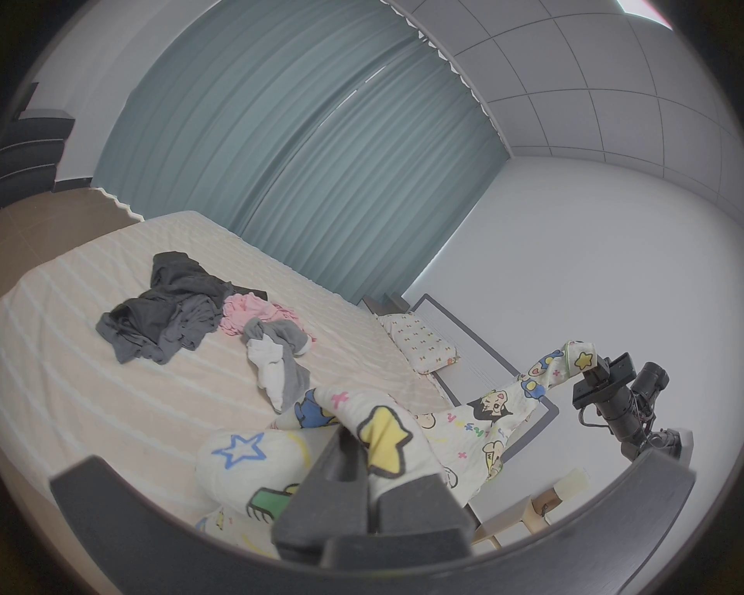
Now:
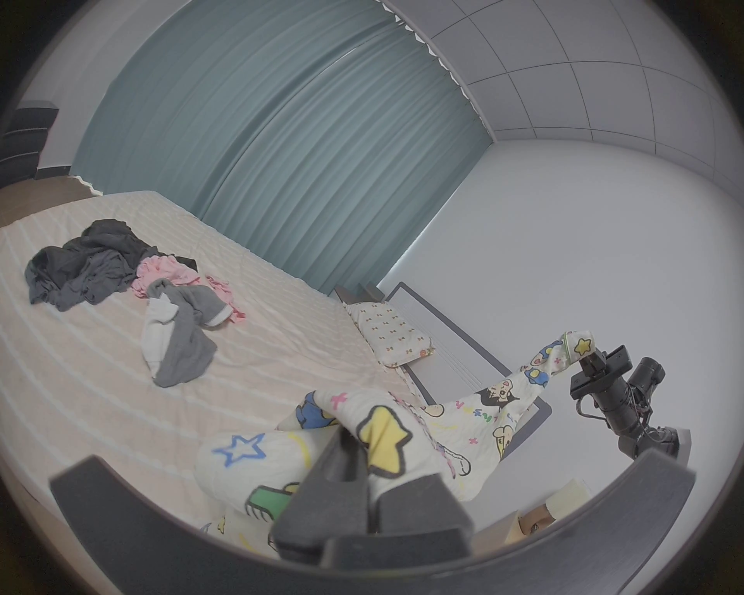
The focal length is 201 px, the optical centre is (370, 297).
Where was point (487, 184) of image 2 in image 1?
[505, 201]
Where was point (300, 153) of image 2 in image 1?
[335, 174]
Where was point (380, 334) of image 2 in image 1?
[412, 344]
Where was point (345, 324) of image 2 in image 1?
[382, 335]
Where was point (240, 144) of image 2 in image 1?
[276, 164]
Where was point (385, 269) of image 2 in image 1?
[409, 280]
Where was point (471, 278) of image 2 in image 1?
[492, 294]
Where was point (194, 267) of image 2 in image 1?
[267, 299]
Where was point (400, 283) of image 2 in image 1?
[425, 295]
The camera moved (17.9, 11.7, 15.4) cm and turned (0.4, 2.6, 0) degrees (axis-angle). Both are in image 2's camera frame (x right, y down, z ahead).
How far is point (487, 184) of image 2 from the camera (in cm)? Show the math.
Same point in image 1: (505, 201)
Lens distortion: too large to triangulate
Depth by eye ≈ 158.7 cm
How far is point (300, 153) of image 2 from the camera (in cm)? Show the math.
Same point in image 1: (335, 174)
Lens distortion: too large to triangulate
Depth by eye ≈ 126.0 cm
